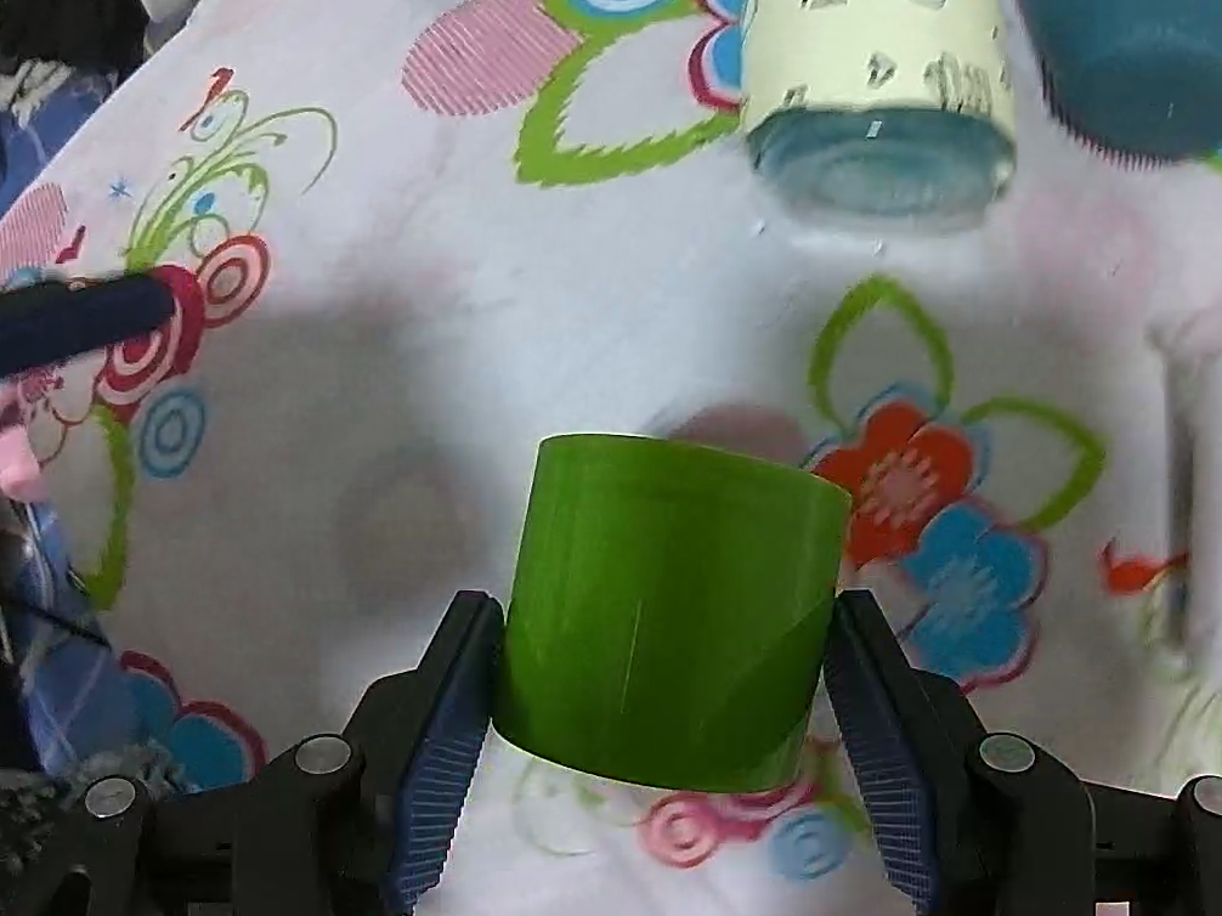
Edge to edge, the green cup spans 4.6 cm.
The green cup appears at a camera distance of 9.7 cm.
